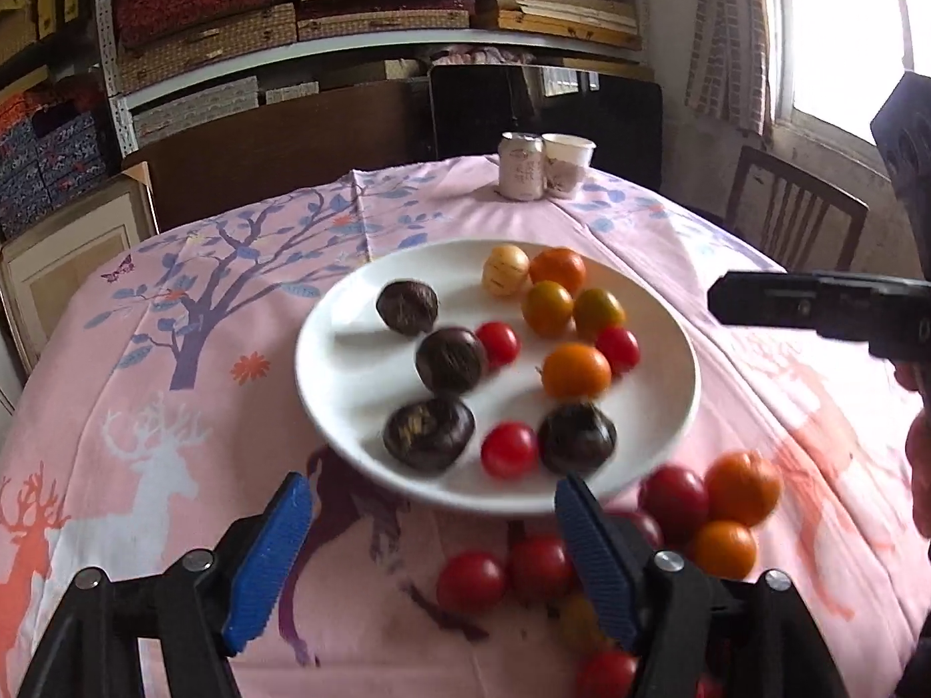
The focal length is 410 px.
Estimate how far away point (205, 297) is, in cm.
37.3
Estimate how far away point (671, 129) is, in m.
1.247
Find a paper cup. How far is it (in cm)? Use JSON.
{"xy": [570, 154], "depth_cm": 47.5}
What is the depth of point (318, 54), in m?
0.899
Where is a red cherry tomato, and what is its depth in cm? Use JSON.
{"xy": [510, 446], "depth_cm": 19.0}
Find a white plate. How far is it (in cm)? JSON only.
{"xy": [355, 368], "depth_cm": 26.4}
